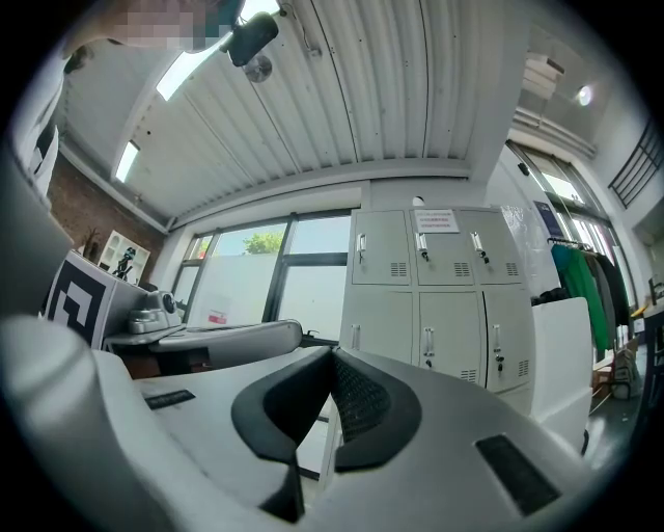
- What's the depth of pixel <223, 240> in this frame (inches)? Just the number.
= 95.2
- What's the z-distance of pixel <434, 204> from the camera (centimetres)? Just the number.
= 125.4
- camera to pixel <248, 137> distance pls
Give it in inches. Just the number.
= 51.7
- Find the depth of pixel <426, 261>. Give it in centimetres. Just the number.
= 63.1
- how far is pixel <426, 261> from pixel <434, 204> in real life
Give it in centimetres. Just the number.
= 98.8
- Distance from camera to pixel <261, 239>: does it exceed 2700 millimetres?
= No.
